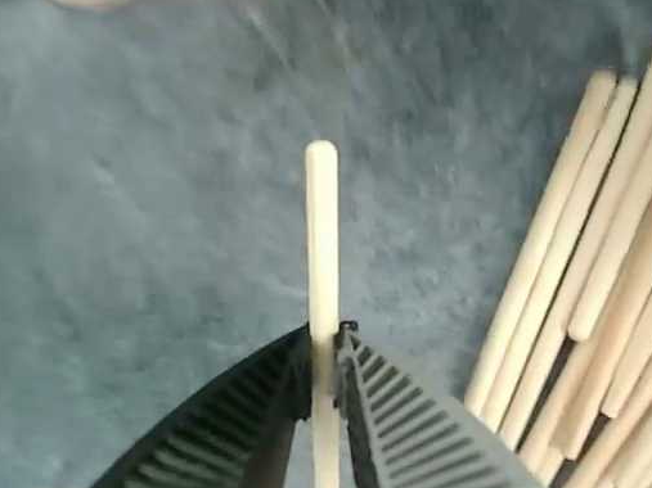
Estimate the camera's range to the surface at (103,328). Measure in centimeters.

17.1cm

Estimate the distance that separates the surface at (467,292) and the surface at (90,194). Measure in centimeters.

10.6cm

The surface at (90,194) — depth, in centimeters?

16.3cm

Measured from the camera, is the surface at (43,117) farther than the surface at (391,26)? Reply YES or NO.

YES

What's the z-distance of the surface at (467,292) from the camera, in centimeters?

14.9cm

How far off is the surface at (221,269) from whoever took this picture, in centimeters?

16.0cm

